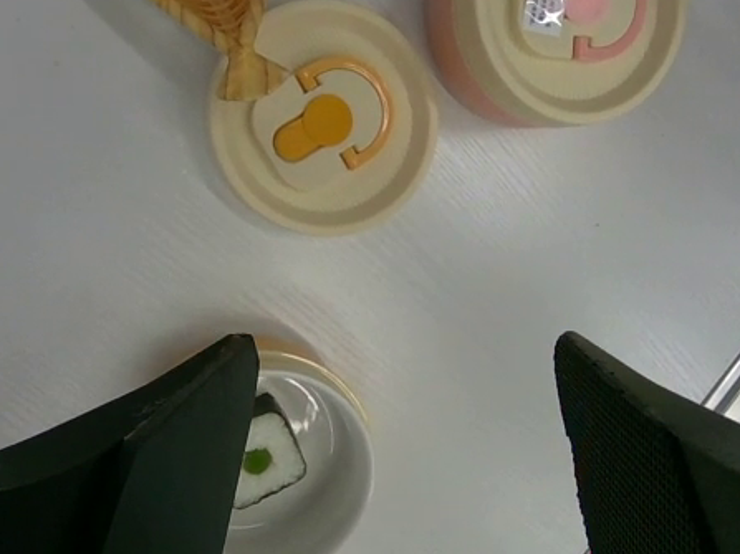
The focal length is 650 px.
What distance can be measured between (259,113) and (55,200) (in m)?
0.102

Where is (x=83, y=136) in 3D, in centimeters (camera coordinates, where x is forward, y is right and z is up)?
(30.2, -13.2, 6.5)

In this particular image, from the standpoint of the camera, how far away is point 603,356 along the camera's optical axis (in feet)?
0.411

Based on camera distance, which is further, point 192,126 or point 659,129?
point 659,129

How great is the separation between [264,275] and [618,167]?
225mm

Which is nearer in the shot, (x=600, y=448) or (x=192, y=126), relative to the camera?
(x=600, y=448)

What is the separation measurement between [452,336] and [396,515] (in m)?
0.111

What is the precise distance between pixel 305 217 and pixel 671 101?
0.811 ft

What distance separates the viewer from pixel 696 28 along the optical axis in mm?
394

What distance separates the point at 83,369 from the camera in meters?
0.318

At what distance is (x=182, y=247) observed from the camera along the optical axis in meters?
0.323

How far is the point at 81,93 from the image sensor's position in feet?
0.981

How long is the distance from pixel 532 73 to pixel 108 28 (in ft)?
0.646

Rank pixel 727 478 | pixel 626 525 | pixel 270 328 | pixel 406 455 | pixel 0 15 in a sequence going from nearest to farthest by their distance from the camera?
pixel 727 478, pixel 626 525, pixel 0 15, pixel 270 328, pixel 406 455

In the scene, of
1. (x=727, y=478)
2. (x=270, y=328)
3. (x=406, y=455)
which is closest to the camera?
(x=727, y=478)

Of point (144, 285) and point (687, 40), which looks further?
point (687, 40)

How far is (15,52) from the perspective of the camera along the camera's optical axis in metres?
0.289

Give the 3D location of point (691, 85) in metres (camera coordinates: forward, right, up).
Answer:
(0.399, 0.204, 0.122)

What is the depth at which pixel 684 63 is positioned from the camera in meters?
0.395

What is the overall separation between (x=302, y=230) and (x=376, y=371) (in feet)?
0.313

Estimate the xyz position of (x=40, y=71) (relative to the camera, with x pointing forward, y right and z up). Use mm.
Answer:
(293, -148, 92)

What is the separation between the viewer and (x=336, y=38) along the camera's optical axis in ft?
1.033

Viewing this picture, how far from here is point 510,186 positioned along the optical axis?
1.220 feet
